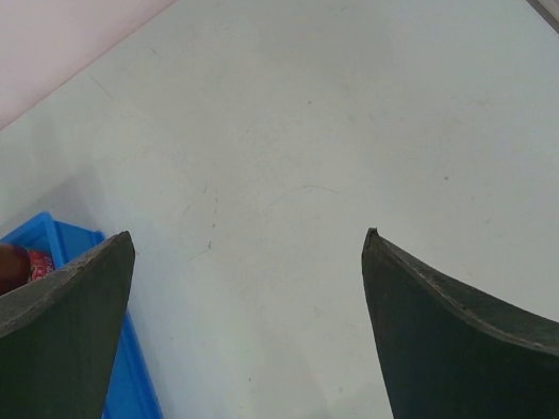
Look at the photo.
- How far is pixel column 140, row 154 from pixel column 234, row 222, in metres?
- About 0.151 metres, straight-line.
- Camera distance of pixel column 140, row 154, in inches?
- Approximately 20.4 inches.
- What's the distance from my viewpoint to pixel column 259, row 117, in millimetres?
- 479 millimetres or so.
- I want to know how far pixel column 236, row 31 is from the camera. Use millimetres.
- Roughly 515 millimetres.
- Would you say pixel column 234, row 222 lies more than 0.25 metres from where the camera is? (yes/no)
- Yes
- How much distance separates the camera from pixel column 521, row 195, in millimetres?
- Roughly 383 millimetres.
